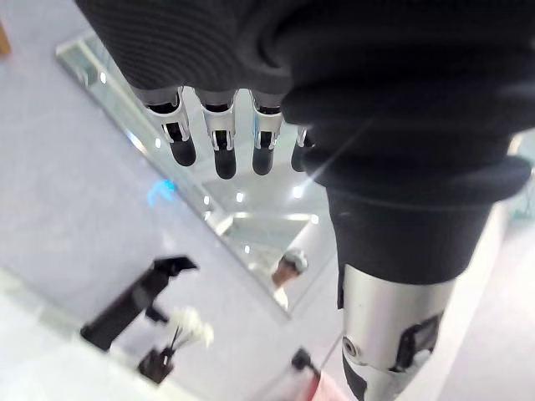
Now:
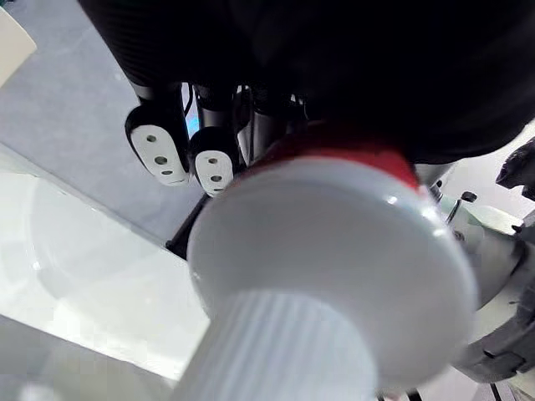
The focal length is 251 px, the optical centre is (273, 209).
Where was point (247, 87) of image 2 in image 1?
moved
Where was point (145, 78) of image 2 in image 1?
on the gripper
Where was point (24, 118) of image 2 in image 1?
out of view
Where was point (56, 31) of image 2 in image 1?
[9, 121]
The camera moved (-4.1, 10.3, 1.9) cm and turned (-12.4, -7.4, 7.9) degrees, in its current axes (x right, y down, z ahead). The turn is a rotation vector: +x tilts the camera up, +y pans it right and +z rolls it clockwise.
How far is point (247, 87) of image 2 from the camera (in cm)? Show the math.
Match in image 1: it moved, so can't triangulate
Depth by eye ≈ 7.8 cm
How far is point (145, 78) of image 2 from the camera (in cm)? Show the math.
Match in image 1: it moves with the camera, so can't triangulate
Depth by eye ≈ 7.1 cm
